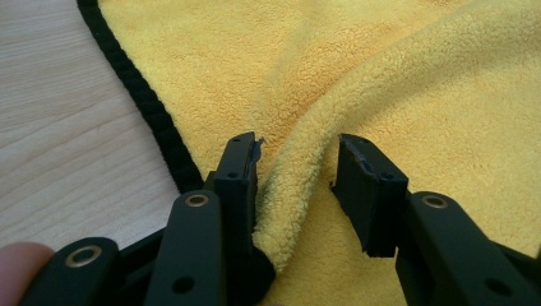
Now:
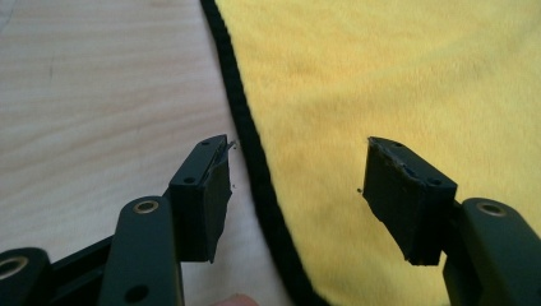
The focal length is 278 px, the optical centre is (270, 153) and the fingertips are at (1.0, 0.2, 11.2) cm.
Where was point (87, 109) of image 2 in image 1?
[41, 114]
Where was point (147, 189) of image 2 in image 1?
[114, 191]
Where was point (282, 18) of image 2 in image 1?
out of view
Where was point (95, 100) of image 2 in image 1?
[48, 103]
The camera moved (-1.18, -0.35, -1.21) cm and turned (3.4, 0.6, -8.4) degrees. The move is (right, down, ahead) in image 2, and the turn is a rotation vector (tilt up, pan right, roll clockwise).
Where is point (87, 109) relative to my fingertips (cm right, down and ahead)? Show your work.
In image 1: (41, 114)
Lens distortion: small
Corrected for the turn = (41, 114) rotated by (-3.4, -0.6, 8.4) degrees = (45, 97)
Shift in x = 45 − 87 = -42 px
Pixels from centre = 45 − 270 = -225 px
Depth = (focal length × move right − pixels from centre × move ahead) / shift = (278 × (-1.18) − (-225) × (-1.21)) / (-42) = (-328.04 − 272.25) / (-42) = -600.29 / (-42) = 14.3 cm
Right of the camera = (x − centre x) × depth / focal length = (87 − 270) × 14.3 / 278 = -9.4 cm
Down from the camera = (y − centre y) × depth / focal length = (109 − 153) × 14.3 / 278 = -2.3 cm
From the fingertips = (right, down, depth) − fingertips = (-9.4, -2.3, 14.3) − (1.0, 0.2, 11.2) = (-10.4, -2.5, 3.1) cm
Would the fingertips close on that exact spot? no
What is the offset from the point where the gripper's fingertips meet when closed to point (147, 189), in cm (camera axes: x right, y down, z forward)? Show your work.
In image 1: (114, 191)
Lens distortion: small
Corrected for the turn = (114, 191) rotated by (-3.4, -0.6, 8.4) degrees = (104, 184)
Shift in x = 104 − 147 = -43 px
Pixels from centre = 104 − 270 = -166 px
Depth = (focal length × move right − pixels from centre × move ahead) / shift = (278 × (-1.18) − (-166) × (-1.21)) / (-43) = (-328.04 − 200.86) / (-43) = -528.9 / (-43) = 12.3 cm
Right of the camera = (x − centre x) × depth / focal length = (147 − 270) × 12.3 / 278 = -5.4 cm
Down from the camera = (y − centre y) × depth / focal length = (189 − 153) × 12.3 / 278 = 1.6 cm
From the fingertips = (right, down, depth) − fingertips = (-5.4, 1.6, 12.3) − (1.0, 0.2, 11.2) = (-6.4, 1.4, 1.1) cm
Would the fingertips close on that exact spot? no
